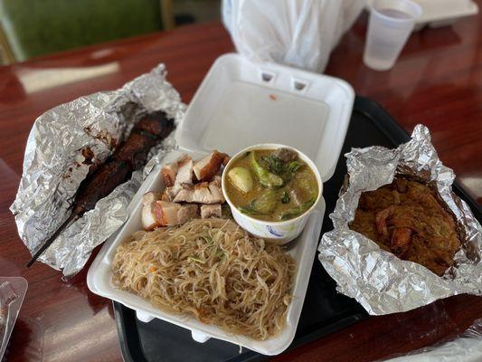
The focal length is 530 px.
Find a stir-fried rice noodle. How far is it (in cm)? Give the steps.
Position in the image: (210, 275)
Endpoints: (116, 252), (289, 297)
Apparent size = √((289 − 116)² + (297 − 252)²) = 179 px
True size ≈ 16.8 cm
Distance from the camera = focal length × true size / apparent size = 530 × 16.8 / 179 = 49.7 cm
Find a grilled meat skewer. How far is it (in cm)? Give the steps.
Position in the image: (115, 170)
Endpoints: (26, 264), (164, 114)
Apparent size = √((164 − 26)² + (264 − 114)²) = 204 px
True size ≈ 23.2 cm
Distance from the camera = focal length × true size / apparent size = 530 × 23.2 / 204 = 60.3 cm
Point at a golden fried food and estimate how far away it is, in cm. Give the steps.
Position in the image: (409, 223)
Endpoints: (362, 195), (456, 252)
Apparent size = √((456 − 362)² + (252 − 195)²) = 110 px
True size ≈ 11.1 cm
Distance from the camera = focal length × true size / apparent size = 530 × 11.1 / 110 = 53.5 cm
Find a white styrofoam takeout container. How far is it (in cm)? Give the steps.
Position in the image: (231, 130)
Endpoints: (160, 337), (296, 71)
Apparent size = √((296 − 160)² + (337 − 71)²) = 299 px
True size ≈ 38.1 cm
Distance from the camera = focal length × true size / apparent size = 530 × 38.1 / 299 = 67.5 cm
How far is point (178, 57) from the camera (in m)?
0.769
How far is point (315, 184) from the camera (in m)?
0.515
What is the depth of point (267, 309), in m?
0.478
